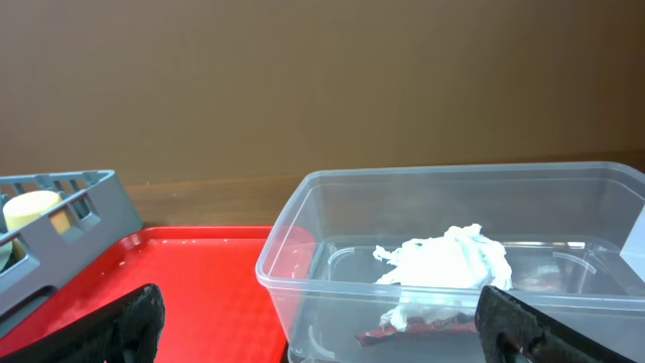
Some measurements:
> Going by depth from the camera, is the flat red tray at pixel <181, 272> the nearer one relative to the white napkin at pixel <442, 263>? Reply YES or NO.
NO
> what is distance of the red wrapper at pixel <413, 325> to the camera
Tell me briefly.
The camera sees the red wrapper at pixel <413, 325> at a depth of 21.8 cm.
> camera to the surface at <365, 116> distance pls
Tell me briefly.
The range from the camera to the surface at <365, 116> is 57.7 cm.
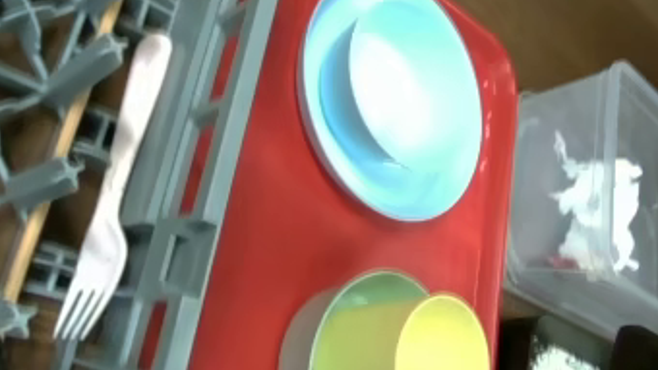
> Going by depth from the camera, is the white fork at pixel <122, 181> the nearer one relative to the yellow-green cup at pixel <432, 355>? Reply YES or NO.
YES
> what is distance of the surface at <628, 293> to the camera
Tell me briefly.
The camera sees the surface at <628, 293> at a depth of 51.0 cm.
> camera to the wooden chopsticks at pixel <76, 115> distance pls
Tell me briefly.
The range from the camera to the wooden chopsticks at pixel <76, 115> is 29.4 cm.
